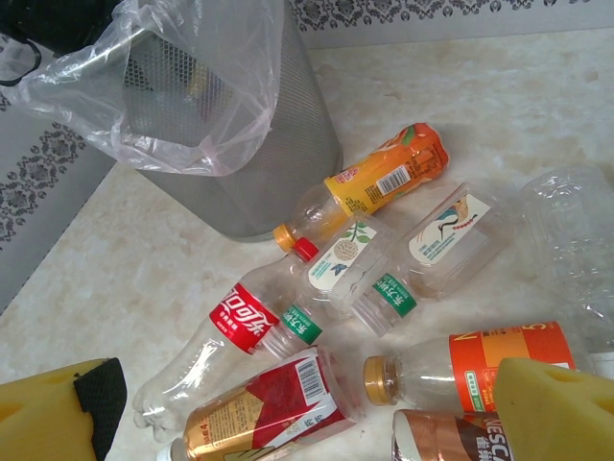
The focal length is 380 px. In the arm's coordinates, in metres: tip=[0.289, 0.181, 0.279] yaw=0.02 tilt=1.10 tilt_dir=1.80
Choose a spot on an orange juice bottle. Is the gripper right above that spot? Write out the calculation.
Orange juice bottle: at (413, 158)
Spot straight below the gripper: (427, 450)
Gap right in the picture ~ 0.033 m (measured parallel to the ground, though from here the point appears left of the landing spot)
Gap up in the picture ~ 0.259 m
Picture right, in the arm's axes = (cos(yaw), sin(yaw)) = (cos(0.02), sin(0.02)) = (1.000, 0.020)
Picture up, in the arm's axes = (-sin(yaw), cos(yaw)) = (-0.020, 1.000)
Move = gap right * picture right + gap up * picture up = 0.033 * (1.000, 0.020) + 0.259 * (-0.020, 1.000) = (0.028, 0.260) m
Target = tip + move = (0.289, 0.181) + (0.028, 0.260) = (0.317, 0.441) m
Distance to move = sqrt(0.028**2 + 0.260**2) = 0.262 m
Lined up (within 0.02 m)? 0.262 >= 0.02, so no
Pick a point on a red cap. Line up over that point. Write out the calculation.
Red cap: at (303, 247)
Spot straight below the gripper: (427, 450)
Gap right in the picture ~ -0.095 m
Gap up in the picture ~ 0.193 m
Picture right, in the arm's axes = (cos(yaw), sin(yaw)) = (cos(0.02), sin(0.02)) = (1.000, 0.020)
Picture up, in the arm's axes = (-sin(yaw), cos(yaw)) = (-0.020, 1.000)
Move = gap right * picture right + gap up * picture up = -0.095 * (1.000, 0.020) + 0.193 * (-0.020, 1.000) = (-0.099, 0.191) m
Target = tip + move = (0.289, 0.181) + (-0.099, 0.191) = (0.190, 0.372) m
Distance to move = sqrt((-0.099)**2 + 0.191**2) = 0.215 m
Lined up already (within 0.02 m)? 0.215 >= 0.02, so no
